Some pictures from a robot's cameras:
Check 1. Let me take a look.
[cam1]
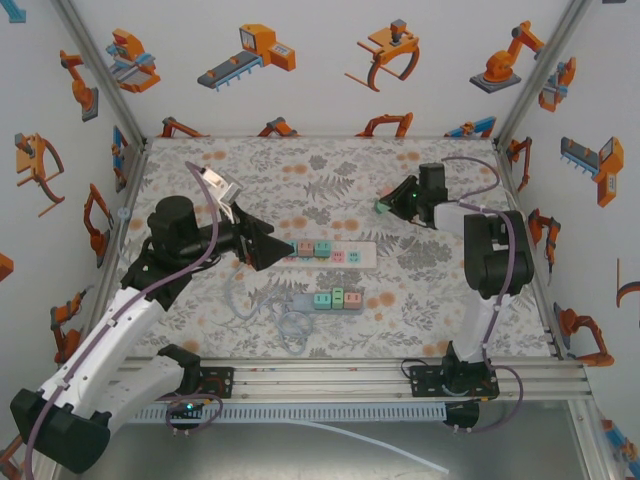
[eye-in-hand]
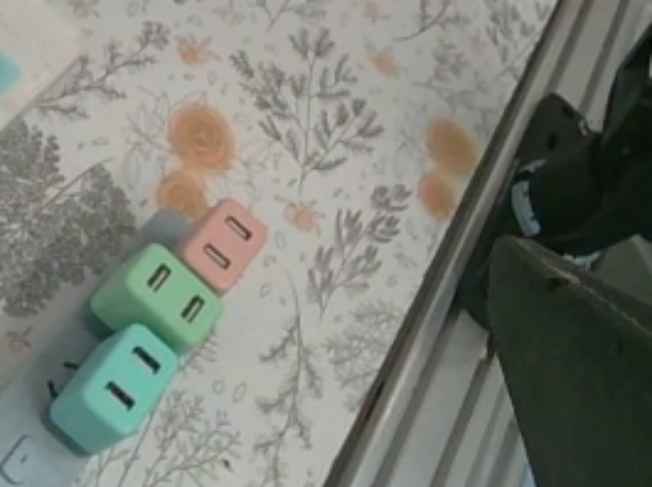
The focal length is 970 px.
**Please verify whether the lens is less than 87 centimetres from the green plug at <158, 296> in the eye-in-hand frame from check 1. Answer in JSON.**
{"estimate": true}

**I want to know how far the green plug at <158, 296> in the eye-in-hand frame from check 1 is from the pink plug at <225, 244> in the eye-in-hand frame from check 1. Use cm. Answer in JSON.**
{"estimate_cm": 4.0}

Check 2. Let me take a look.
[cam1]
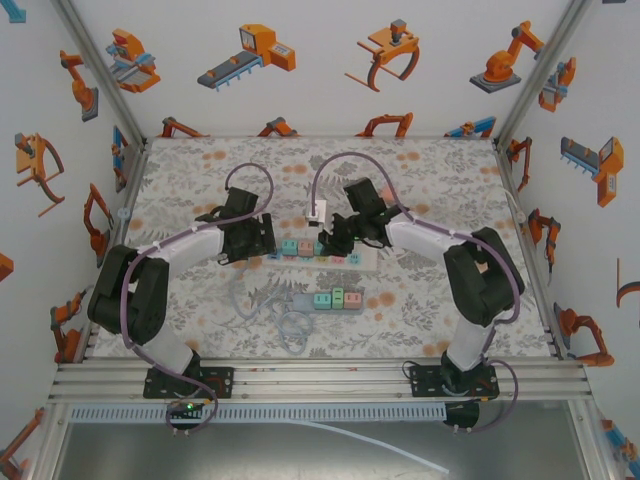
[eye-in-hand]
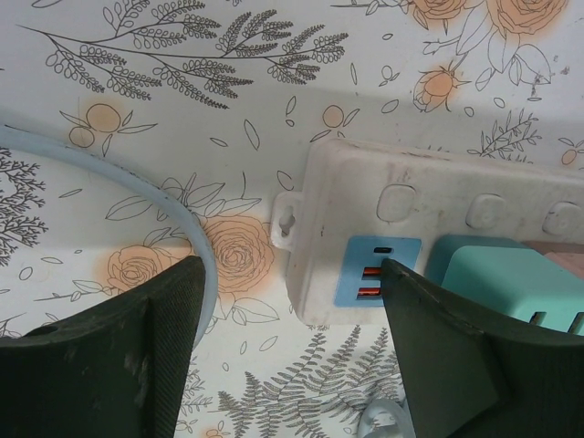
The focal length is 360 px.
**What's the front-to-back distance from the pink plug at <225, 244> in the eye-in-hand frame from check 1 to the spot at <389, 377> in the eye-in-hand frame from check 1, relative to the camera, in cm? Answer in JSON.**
{"estimate_cm": 13.1}

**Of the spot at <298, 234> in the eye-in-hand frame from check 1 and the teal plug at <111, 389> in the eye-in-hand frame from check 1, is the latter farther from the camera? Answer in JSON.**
{"estimate": false}

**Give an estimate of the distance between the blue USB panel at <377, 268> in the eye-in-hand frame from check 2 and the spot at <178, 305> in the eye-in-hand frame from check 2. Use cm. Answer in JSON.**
{"estimate_cm": 8.2}

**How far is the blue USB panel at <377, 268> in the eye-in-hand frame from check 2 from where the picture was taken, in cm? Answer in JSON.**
{"estimate_cm": 15.1}

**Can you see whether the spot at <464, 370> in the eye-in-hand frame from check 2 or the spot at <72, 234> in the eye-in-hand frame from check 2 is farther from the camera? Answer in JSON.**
{"estimate": "spot at <72, 234> in the eye-in-hand frame from check 2"}

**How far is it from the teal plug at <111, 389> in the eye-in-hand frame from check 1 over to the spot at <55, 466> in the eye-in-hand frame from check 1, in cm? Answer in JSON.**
{"estimate_cm": 4.7}

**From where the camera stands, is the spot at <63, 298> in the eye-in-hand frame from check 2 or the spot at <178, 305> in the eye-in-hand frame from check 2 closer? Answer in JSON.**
{"estimate": "spot at <178, 305> in the eye-in-hand frame from check 2"}

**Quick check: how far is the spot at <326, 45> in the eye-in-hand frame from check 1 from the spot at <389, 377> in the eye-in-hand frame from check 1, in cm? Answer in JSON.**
{"estimate_cm": 20.2}

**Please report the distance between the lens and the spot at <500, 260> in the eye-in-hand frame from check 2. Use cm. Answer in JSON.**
{"estimate_cm": 13.1}

